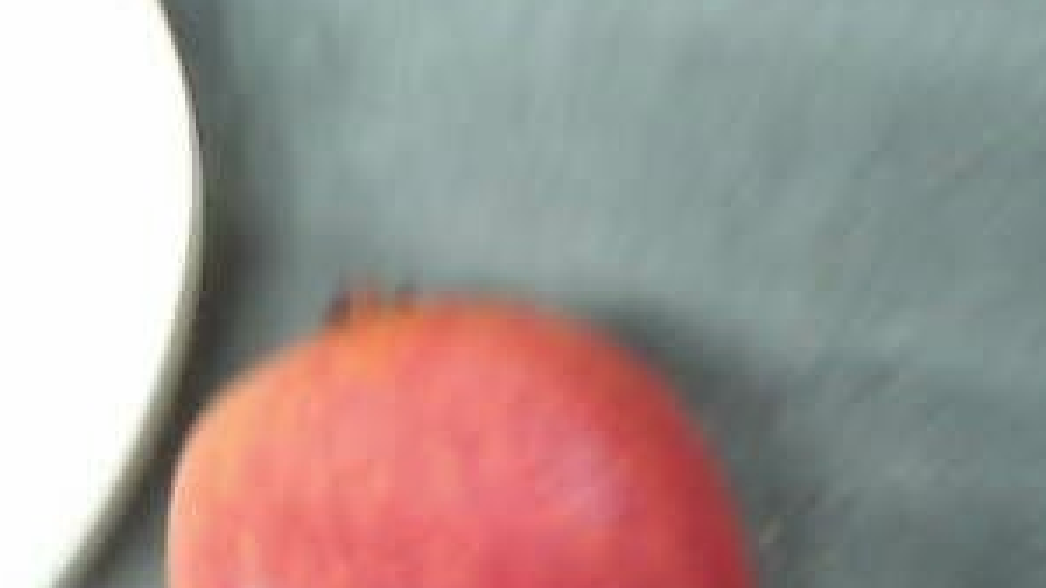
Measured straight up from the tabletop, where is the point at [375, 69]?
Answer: 0.0 cm
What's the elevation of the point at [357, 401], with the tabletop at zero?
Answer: 7.0 cm
